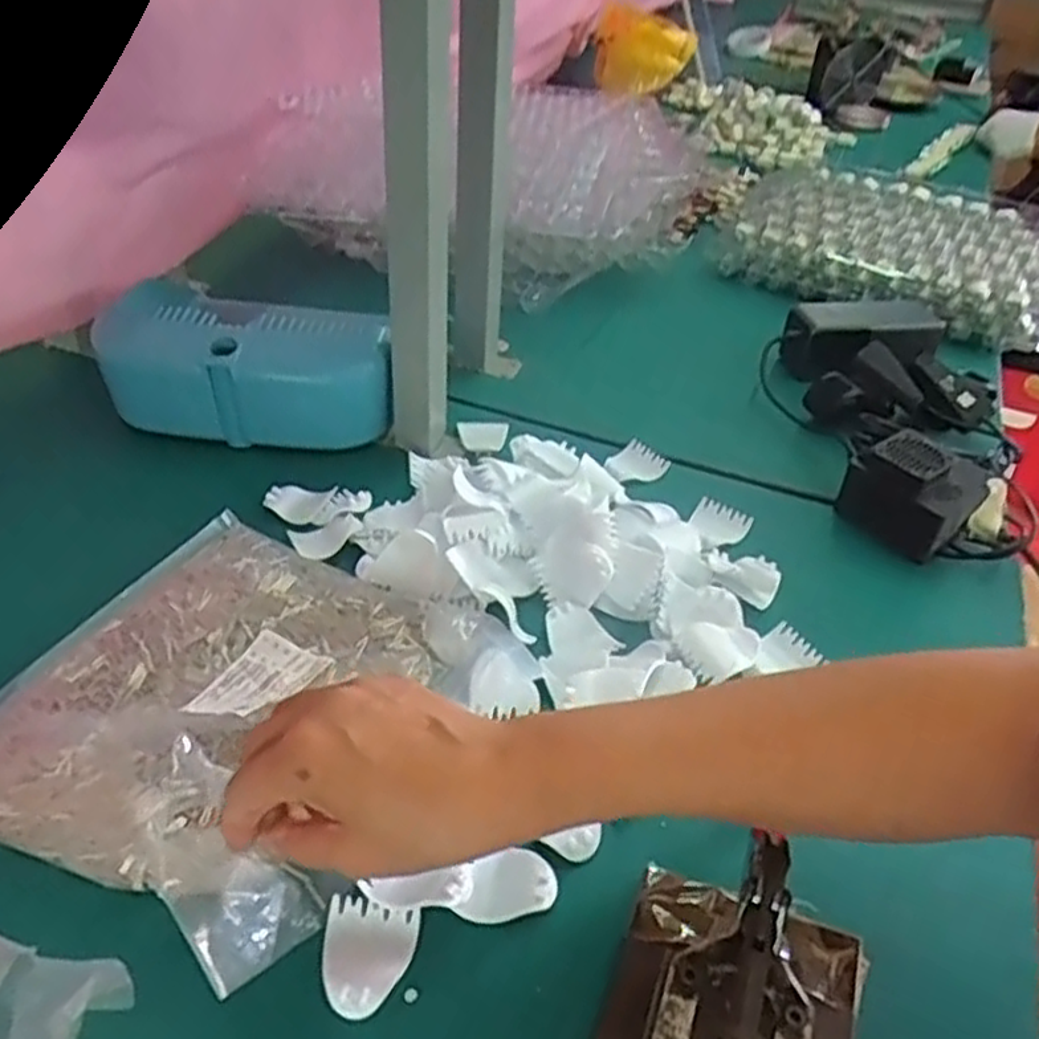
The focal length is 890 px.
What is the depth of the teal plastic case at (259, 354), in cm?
64.1
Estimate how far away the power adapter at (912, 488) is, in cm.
61.2
